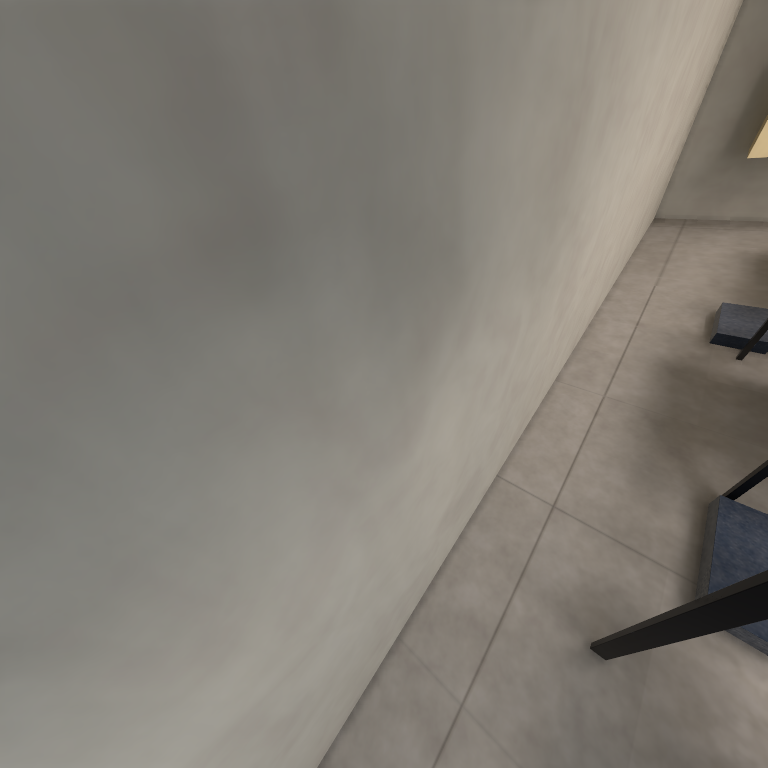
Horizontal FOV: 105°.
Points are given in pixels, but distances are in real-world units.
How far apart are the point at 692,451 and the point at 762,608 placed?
193.8 centimetres

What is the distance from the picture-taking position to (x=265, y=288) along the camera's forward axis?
1.248 feet

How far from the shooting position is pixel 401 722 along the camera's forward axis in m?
1.415

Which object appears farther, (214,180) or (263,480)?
(263,480)

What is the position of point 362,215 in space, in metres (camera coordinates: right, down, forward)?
(-0.033, -0.259, 0.454)

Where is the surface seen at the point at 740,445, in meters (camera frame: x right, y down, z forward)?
(2.501, 0.431, 2.075)

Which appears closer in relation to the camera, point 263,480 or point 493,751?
point 263,480

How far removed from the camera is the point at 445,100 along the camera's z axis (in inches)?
19.64

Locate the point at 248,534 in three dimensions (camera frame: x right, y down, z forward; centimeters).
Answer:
(-23.4, 26.0, 51.2)

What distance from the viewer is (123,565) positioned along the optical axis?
0.369m

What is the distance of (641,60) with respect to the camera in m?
1.260

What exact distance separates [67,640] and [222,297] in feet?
1.465

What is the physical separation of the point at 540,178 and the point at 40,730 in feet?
4.891

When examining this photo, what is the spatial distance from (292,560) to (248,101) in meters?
0.749

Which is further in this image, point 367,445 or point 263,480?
point 367,445

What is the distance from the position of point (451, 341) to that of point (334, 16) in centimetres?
63.8

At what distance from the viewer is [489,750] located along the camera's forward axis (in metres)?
1.313

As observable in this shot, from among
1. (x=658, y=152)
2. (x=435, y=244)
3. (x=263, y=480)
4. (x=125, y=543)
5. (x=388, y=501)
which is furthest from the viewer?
(x=658, y=152)

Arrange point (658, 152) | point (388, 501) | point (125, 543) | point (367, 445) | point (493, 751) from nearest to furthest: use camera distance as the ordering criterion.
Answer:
point (125, 543)
point (367, 445)
point (388, 501)
point (493, 751)
point (658, 152)

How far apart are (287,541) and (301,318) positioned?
1.488 ft

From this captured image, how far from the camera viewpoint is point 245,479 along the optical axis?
465 millimetres

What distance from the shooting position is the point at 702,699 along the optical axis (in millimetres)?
1315

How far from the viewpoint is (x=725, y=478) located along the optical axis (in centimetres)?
194.0
